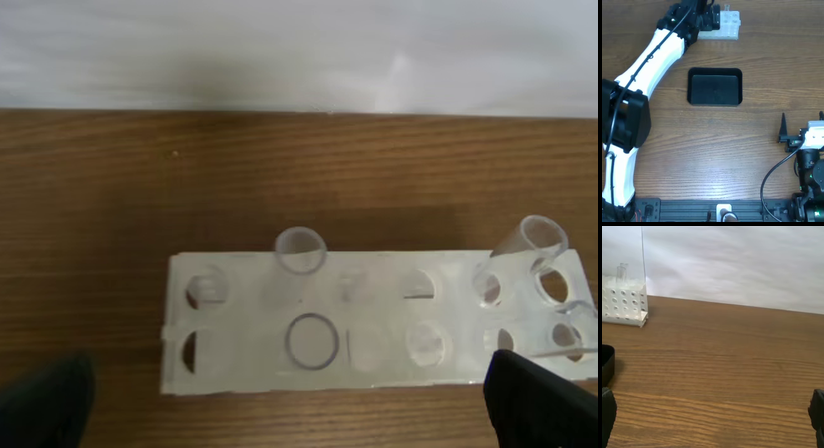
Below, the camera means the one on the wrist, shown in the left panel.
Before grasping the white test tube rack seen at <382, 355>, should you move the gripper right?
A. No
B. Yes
B
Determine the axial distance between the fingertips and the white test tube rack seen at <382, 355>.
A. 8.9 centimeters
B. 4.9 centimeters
B
